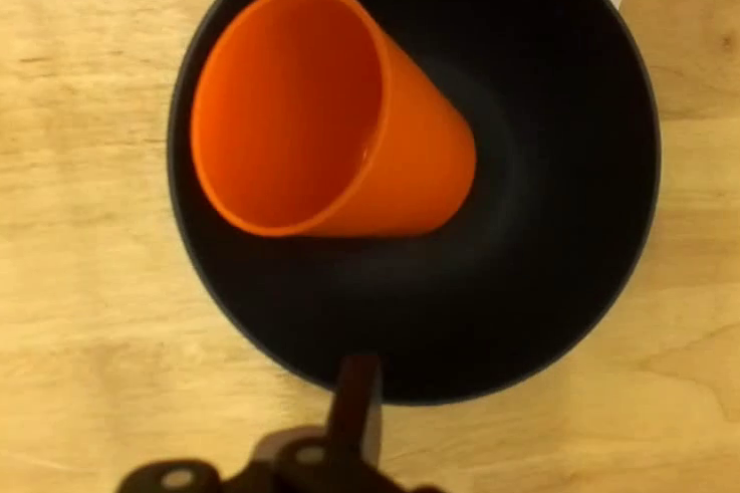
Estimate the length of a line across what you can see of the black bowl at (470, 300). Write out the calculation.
Actual span ~ 17.1 cm
Edge pixels: (170, 170), (658, 170)
Span in pixels = 658 - 170 = 488 px
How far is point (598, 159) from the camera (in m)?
0.29
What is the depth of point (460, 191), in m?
0.30
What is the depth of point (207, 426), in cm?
33.2
